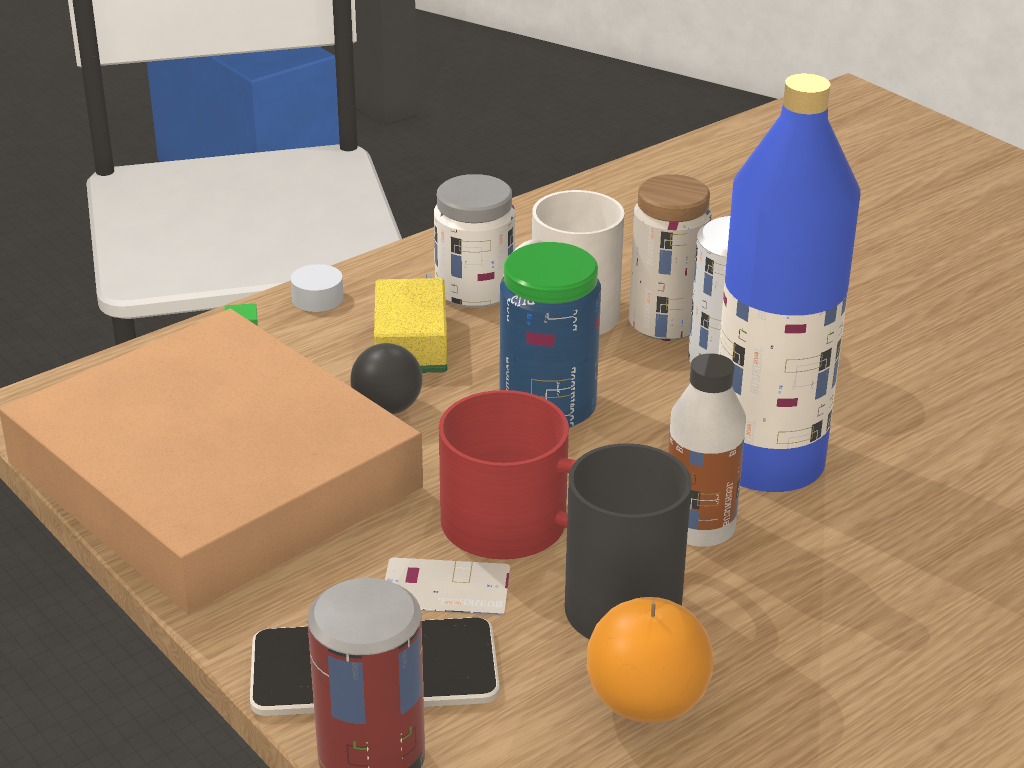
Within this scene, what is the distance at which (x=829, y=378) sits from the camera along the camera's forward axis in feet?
4.264

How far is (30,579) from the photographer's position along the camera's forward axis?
2.672m

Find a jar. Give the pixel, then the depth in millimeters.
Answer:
(473, 238), 1507 millimeters

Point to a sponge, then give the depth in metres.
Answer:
(413, 319), 1.465 metres

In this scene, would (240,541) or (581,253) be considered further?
(581,253)

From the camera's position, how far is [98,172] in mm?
2757

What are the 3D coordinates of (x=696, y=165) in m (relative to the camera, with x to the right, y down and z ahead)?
(0.183, -0.217, 1.780)

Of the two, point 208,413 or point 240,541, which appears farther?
point 208,413

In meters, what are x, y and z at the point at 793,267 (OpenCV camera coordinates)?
(0.193, -0.080, 1.230)

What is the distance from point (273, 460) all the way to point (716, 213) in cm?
59.4

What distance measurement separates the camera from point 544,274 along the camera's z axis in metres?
1.341

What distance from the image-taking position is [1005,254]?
1.636m

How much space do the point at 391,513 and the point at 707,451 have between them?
0.790ft

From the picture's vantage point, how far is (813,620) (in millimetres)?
1219

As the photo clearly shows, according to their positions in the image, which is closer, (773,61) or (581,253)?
(581,253)

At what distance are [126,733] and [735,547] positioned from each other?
4.466 feet

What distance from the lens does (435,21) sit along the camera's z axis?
444.5cm

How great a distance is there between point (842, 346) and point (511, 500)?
0.399 metres

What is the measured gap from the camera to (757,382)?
4.228 ft
